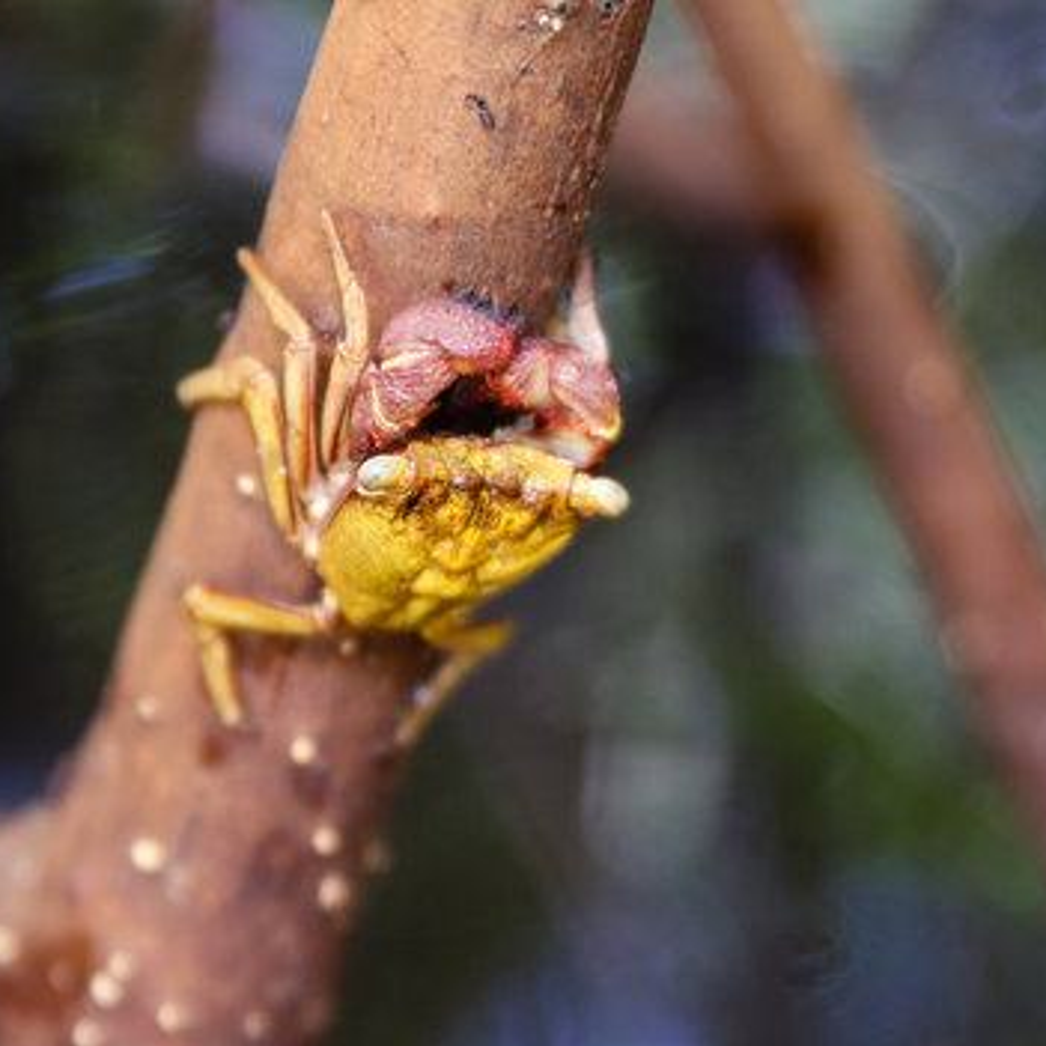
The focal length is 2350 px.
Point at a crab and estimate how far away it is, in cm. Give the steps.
Location: (412, 472)
Edges: (204, 669), (591, 299)
Span in the image = sqrt((591 - 204)^2 + (669 - 299)^2) = 535 px
Actual span ≈ 3.9 cm
Distance = focal length * actual span / span in the image = 2350 * 3.9 / 535 = 17.1 cm
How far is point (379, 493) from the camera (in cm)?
16.7
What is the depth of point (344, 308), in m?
0.169
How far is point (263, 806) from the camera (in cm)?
20.0
